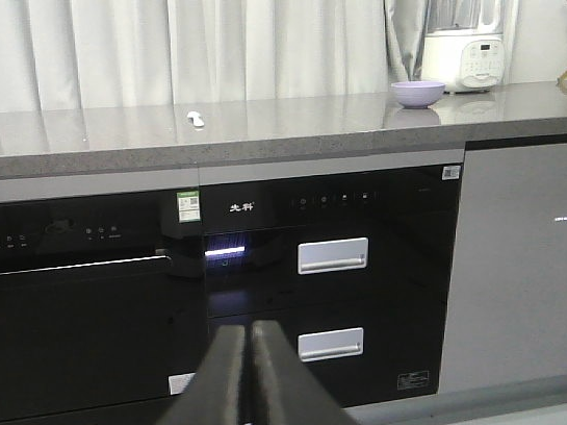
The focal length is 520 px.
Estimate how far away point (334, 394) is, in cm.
132.7
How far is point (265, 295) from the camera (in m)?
1.19
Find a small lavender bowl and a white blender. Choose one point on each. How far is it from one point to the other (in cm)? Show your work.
Small lavender bowl: pixel (412, 94), depth ≈ 128.5 cm
White blender: pixel (462, 54), depth ≈ 149.5 cm
Difference across the image ≈ 26.6 cm
Depth difference = 149.5 - 128.5 = 21.0 cm
Distance = sqrt(difference across the image^2 + depth difference^2) = sqrt(26.6^2 + 21.0^2) = 33.9 cm
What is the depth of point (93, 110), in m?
1.52
